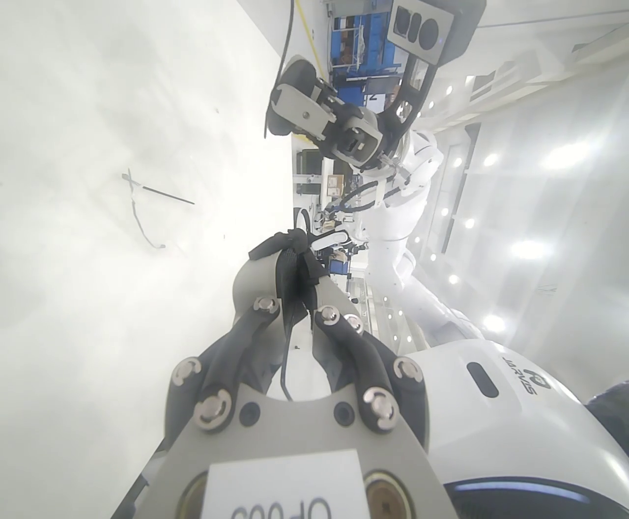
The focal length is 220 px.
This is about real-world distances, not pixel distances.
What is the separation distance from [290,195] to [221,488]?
2.682ft

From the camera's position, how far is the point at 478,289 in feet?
16.38

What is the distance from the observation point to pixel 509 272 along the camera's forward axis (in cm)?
438.1

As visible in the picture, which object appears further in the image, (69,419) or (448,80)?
(448,80)

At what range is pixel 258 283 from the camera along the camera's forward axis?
10.6 centimetres

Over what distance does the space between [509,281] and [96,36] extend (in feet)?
19.85

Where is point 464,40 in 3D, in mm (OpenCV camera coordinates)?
(124, -167, 168)

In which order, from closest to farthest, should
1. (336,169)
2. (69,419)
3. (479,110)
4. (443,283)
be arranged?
(69,419) → (336,169) → (479,110) → (443,283)

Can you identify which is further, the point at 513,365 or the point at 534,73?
the point at 534,73

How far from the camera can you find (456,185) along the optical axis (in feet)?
17.99

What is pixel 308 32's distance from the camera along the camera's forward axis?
3.12 meters

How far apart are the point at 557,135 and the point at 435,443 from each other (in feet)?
18.67

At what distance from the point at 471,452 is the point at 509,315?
575.6 centimetres

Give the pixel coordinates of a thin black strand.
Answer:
[287,344]

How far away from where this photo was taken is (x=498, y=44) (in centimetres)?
383.4

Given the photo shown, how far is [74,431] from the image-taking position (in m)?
0.20

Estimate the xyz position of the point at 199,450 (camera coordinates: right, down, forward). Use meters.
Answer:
(-0.025, 0.046, 0.053)

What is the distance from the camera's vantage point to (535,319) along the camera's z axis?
4.01 meters
